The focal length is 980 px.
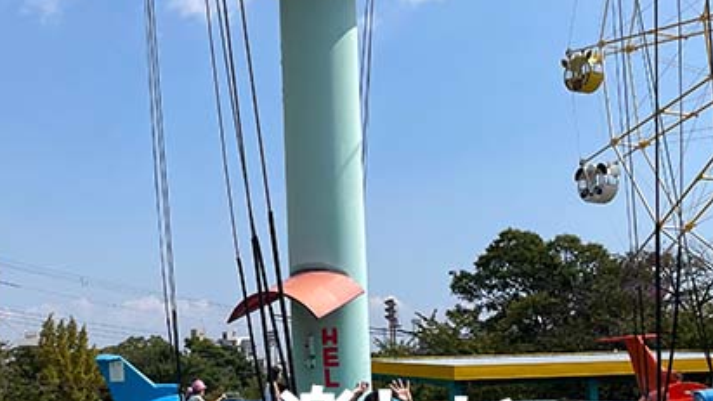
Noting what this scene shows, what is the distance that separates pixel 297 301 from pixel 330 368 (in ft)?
4.91

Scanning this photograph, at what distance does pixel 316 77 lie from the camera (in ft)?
55.9

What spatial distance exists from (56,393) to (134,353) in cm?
1360

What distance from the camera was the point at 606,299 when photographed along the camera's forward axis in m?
47.2

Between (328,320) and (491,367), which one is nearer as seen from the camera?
(328,320)

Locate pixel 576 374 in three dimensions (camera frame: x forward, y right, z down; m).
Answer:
(28.26, 6.26, 4.96)

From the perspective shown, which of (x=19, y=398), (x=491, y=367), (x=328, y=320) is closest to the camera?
(x=328, y=320)

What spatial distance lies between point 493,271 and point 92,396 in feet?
73.1

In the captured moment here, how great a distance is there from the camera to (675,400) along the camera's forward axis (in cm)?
1673

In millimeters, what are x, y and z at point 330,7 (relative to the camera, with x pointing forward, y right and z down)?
(17426, -475, -3287)

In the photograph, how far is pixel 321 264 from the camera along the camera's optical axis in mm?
16714

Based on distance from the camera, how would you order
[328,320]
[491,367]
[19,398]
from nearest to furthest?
[328,320], [491,367], [19,398]

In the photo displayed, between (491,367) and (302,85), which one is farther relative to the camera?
(491,367)

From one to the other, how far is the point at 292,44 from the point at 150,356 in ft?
139

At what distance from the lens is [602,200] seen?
3602cm

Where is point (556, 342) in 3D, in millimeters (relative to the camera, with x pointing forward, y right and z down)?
(45465, 9100, 6545)

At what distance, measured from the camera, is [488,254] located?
5408cm

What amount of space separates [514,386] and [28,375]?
27.2 m

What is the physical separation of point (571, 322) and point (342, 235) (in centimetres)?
3404

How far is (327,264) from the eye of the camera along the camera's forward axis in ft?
54.9

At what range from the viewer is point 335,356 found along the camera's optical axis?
1626cm

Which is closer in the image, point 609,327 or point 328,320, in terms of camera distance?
point 328,320

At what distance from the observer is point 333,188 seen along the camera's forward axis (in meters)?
16.8
